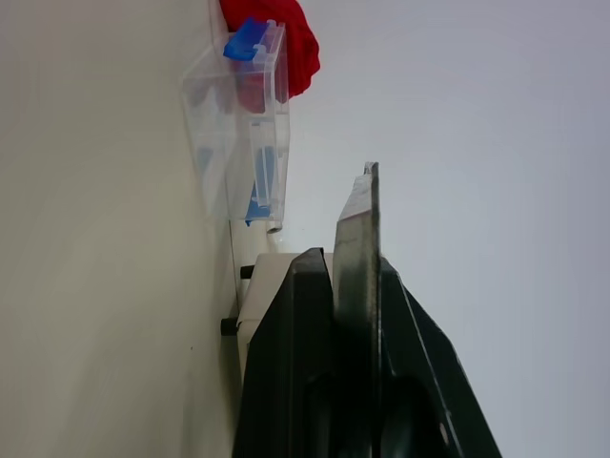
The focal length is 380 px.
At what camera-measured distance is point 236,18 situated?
1.207 feet

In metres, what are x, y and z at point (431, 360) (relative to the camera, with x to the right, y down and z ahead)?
(0.021, 0.022, 0.062)

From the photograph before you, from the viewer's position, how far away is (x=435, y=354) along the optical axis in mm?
63

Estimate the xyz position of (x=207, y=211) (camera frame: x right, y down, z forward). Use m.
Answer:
(-0.076, -0.014, 0.292)

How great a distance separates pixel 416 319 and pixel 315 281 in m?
0.020

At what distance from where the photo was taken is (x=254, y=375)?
61mm

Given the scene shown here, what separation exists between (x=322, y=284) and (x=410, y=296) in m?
0.017

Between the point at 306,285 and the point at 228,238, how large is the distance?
0.296 meters

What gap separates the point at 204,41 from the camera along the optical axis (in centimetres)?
30.1

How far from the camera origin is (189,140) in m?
0.255

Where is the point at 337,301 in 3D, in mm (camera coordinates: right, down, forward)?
(6, 13, 67)

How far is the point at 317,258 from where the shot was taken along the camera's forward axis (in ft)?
0.282

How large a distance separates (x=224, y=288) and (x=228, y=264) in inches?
0.97

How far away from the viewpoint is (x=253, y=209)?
12.95 inches

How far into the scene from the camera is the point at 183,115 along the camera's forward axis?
24.7 cm

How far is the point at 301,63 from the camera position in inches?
17.94
